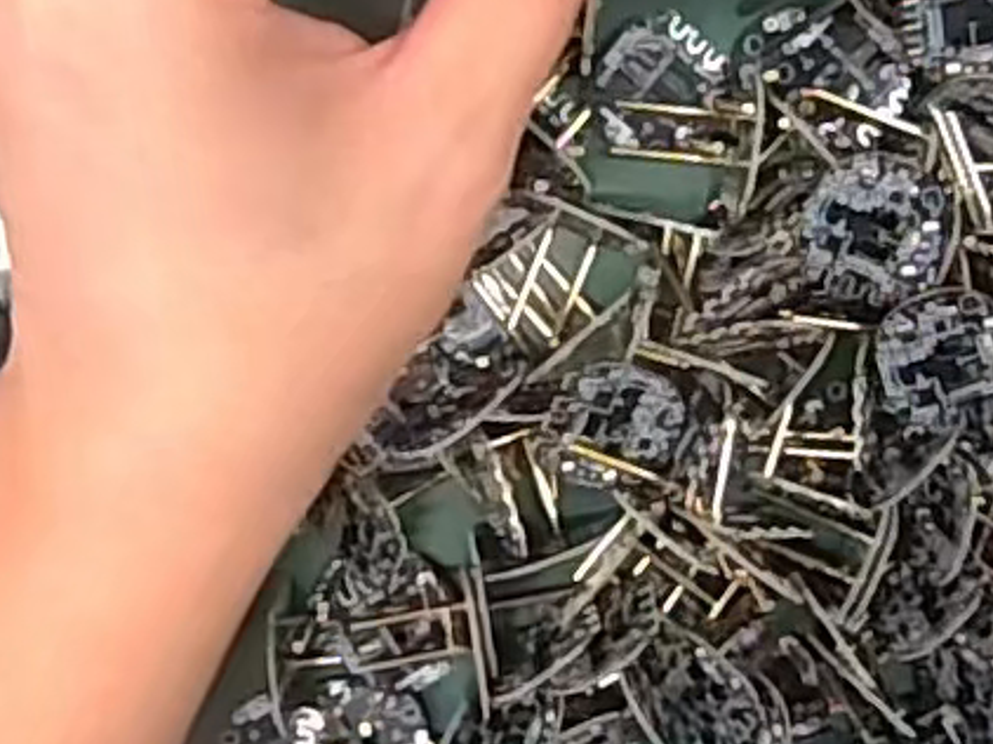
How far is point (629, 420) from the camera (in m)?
0.222
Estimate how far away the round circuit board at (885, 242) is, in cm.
22.2
